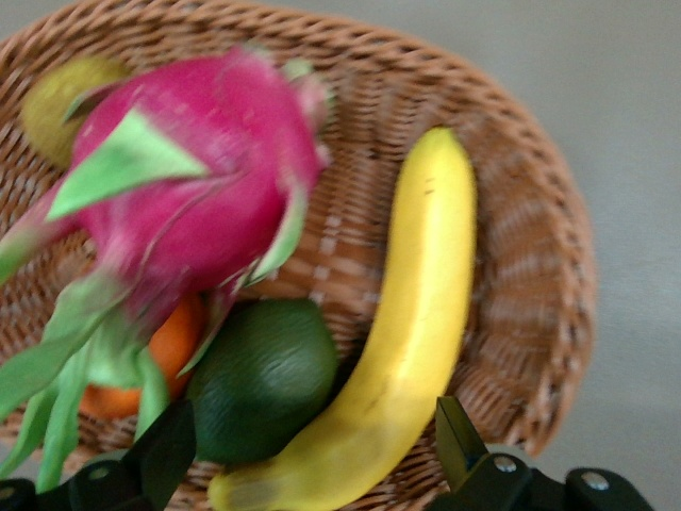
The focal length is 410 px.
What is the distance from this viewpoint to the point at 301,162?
0.606 ft

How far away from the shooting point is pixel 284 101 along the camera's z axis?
184mm

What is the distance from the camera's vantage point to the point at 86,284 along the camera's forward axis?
0.149 meters

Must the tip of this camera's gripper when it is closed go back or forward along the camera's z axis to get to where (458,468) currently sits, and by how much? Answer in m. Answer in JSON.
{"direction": "back", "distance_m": 0.042}

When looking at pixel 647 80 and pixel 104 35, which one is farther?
pixel 647 80

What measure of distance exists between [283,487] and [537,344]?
123mm

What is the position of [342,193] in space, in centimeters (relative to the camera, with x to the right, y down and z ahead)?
(0.0, -3.8, 24.7)

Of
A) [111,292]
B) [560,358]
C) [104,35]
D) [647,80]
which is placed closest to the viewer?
[111,292]

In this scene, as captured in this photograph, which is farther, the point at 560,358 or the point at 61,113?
the point at 61,113

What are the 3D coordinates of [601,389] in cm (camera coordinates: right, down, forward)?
(14.7, 7.5, 23.1)

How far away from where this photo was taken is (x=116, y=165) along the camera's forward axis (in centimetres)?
13.8

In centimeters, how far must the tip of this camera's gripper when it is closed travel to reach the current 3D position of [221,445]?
4.4

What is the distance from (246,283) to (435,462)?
0.386 feet

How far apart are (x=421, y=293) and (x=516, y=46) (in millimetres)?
178

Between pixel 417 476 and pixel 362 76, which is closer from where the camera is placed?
pixel 417 476

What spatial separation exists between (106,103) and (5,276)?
79 millimetres

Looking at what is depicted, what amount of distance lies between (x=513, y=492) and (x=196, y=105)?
16.7 centimetres

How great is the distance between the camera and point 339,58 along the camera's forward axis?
0.684 feet

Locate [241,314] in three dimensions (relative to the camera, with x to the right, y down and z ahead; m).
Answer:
(-0.048, 0.027, 0.196)

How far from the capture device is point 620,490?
0.092 metres

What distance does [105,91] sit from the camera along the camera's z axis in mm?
191

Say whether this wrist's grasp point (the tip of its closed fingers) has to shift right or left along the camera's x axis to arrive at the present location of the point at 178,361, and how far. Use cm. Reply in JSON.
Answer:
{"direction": "left", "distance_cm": 6.2}

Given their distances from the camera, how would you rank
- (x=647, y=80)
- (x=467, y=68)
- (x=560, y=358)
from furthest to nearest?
(x=647, y=80) > (x=467, y=68) > (x=560, y=358)

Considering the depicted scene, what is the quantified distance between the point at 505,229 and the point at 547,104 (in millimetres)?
101

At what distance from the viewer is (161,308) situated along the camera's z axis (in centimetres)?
16.3

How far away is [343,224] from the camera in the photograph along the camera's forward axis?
24.4 cm

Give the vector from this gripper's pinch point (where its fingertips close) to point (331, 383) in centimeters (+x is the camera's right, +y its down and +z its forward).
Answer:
(0.6, -0.1, 2.7)
